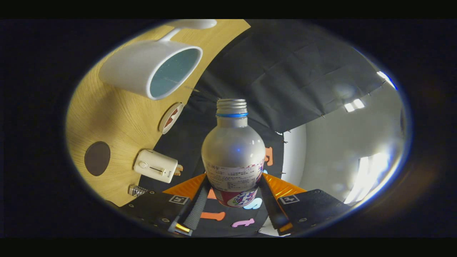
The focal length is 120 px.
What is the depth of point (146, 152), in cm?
37.9
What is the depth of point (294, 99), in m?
0.875
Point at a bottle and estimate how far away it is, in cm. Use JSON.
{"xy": [234, 145], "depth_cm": 9.4}
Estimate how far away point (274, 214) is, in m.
0.071
